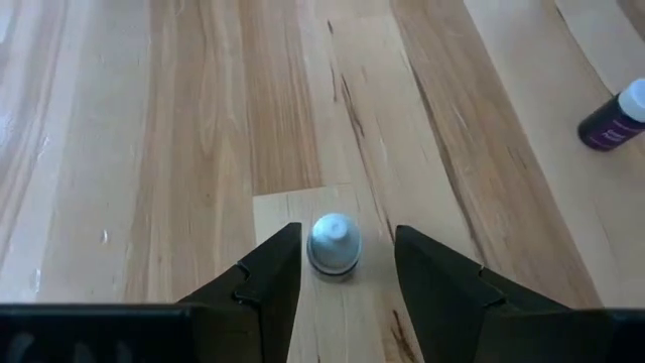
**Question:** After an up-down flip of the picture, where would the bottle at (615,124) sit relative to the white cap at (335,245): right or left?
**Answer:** right

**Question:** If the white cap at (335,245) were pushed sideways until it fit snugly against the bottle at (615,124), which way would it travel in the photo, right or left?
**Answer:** right

